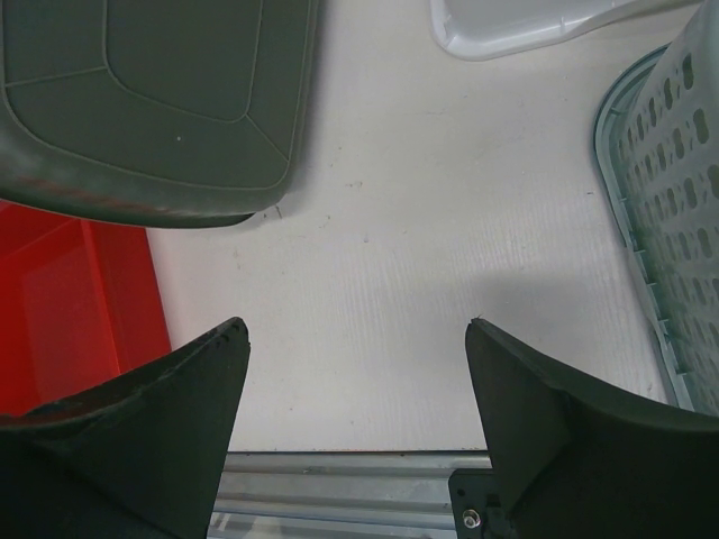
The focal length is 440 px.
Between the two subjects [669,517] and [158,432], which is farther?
[158,432]

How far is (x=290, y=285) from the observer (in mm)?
420

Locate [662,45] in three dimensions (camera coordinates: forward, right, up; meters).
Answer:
(0.288, 0.201, 0.152)

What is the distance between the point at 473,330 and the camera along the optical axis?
0.14 metres

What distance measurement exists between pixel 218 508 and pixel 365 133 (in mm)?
421

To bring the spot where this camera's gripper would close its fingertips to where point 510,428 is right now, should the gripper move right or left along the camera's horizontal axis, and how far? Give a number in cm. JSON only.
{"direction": "right", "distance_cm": 3.7}

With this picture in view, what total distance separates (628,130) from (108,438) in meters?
0.29

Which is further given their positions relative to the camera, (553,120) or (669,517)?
(553,120)

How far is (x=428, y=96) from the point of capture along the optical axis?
1.173 feet

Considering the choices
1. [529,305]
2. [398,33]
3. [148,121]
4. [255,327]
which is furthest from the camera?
[255,327]

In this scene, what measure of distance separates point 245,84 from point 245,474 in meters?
0.38

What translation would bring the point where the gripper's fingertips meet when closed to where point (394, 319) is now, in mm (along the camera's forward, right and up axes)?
(226, 30, -22)

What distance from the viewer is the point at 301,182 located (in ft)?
1.35

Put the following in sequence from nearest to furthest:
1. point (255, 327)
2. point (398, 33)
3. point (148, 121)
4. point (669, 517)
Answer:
point (669, 517) → point (148, 121) → point (398, 33) → point (255, 327)

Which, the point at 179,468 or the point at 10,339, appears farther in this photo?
the point at 10,339

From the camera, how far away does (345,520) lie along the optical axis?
40.5 centimetres

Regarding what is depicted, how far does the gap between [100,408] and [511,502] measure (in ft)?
0.30

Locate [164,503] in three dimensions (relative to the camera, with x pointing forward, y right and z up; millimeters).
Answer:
(85, -38, -45)

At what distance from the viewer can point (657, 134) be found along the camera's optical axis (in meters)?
0.21

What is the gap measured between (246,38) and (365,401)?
30.7 cm

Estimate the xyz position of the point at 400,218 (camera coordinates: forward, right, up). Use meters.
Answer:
(0.370, 0.033, 0.046)

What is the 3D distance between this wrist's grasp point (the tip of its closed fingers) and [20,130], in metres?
0.19

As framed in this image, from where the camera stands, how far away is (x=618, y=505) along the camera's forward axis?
64 millimetres

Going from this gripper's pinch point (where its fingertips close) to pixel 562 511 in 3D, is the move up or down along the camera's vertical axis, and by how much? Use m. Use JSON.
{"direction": "down", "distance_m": 0.026}

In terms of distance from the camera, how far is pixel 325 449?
409 millimetres

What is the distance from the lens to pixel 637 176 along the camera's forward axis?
25.3 centimetres

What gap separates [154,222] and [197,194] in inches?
1.89
